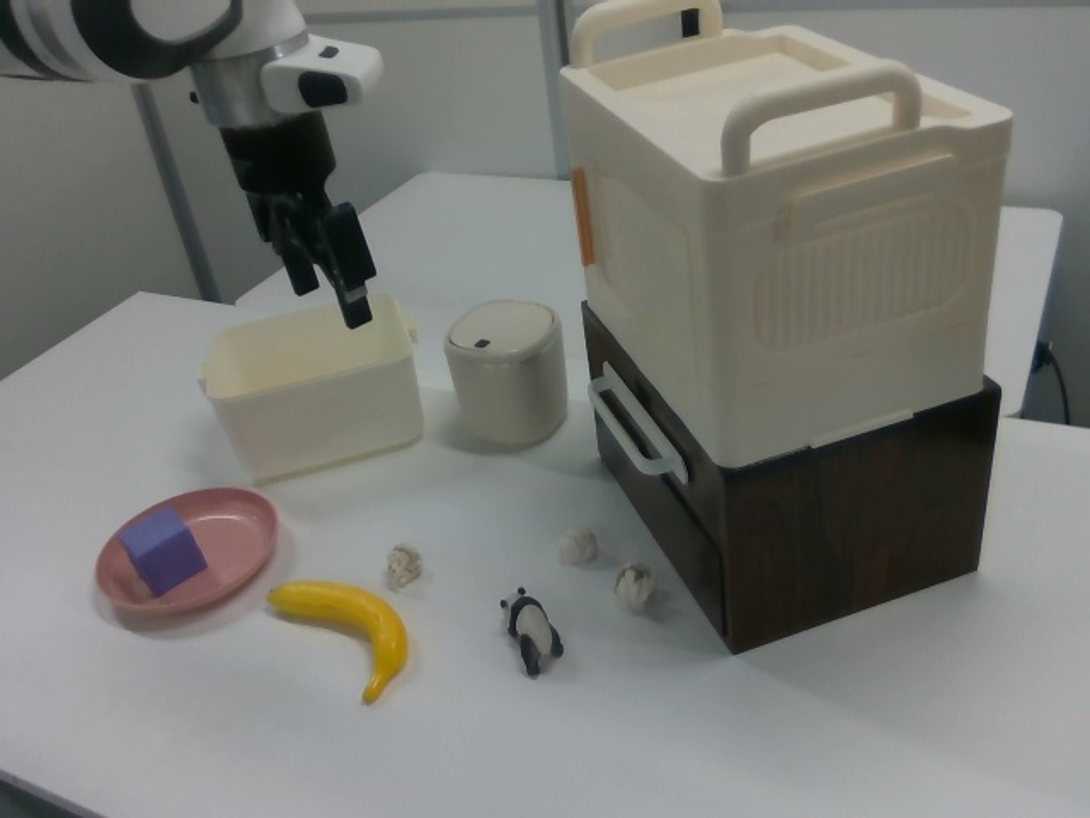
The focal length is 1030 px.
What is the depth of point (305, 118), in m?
0.754
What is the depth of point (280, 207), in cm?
80.4
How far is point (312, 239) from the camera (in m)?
0.788
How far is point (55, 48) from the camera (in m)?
0.630
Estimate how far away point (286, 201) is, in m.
0.788
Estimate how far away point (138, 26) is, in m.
0.609
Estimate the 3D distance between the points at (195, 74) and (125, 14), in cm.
11.1
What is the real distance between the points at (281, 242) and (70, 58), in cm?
23.4
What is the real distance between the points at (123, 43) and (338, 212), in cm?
18.5
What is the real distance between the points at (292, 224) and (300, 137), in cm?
6.9
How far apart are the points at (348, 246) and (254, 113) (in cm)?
11.1
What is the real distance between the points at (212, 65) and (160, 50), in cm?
7.7
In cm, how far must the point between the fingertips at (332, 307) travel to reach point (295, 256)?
5.6
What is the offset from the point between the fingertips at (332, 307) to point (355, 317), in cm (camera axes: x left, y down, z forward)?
-2.7, 1.3, -4.8
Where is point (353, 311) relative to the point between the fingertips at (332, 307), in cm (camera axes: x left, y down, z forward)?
-2.6, 0.8, -5.1
